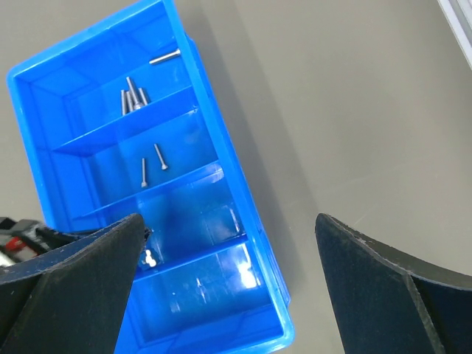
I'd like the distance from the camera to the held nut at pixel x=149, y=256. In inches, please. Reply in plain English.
Measured from the camera, the held nut at pixel x=149, y=256 is 13.7 inches away.
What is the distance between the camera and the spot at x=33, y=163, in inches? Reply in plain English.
The range from the camera to the spot at x=33, y=163 is 11.6 inches.
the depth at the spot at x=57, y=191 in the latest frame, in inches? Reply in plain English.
The spot at x=57, y=191 in the latest frame has a depth from the camera of 12.0 inches.
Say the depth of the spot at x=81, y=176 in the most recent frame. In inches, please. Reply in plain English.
In camera coordinates, the spot at x=81, y=176 in the most recent frame has a depth of 13.7 inches.
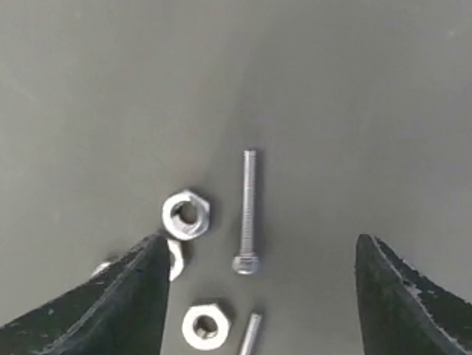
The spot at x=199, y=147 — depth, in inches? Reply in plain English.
The spot at x=199, y=147 appears at a camera distance of 6.7 inches.
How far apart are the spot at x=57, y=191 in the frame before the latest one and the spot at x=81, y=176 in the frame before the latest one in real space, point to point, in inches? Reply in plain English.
The segment joining the spot at x=57, y=191 in the frame before the latest one and the spot at x=81, y=176 in the frame before the latest one has a length of 1.8 inches.
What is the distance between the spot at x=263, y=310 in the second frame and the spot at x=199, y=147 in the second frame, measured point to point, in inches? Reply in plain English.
The spot at x=199, y=147 in the second frame lies at a distance from the spot at x=263, y=310 in the second frame of about 2.0 inches.
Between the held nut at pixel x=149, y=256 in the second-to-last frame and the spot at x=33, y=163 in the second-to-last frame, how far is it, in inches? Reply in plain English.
The spot at x=33, y=163 in the second-to-last frame and the held nut at pixel x=149, y=256 in the second-to-last frame are 6.3 inches apart.
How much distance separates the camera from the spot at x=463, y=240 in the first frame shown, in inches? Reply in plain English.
In camera coordinates, the spot at x=463, y=240 in the first frame shown has a depth of 11.5 inches.
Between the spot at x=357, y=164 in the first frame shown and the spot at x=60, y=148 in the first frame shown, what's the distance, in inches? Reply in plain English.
Straight-line distance, the spot at x=357, y=164 in the first frame shown to the spot at x=60, y=148 in the first frame shown: 13.0 inches.
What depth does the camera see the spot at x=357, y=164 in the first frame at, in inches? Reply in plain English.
The spot at x=357, y=164 in the first frame is at a depth of 12.4 inches.
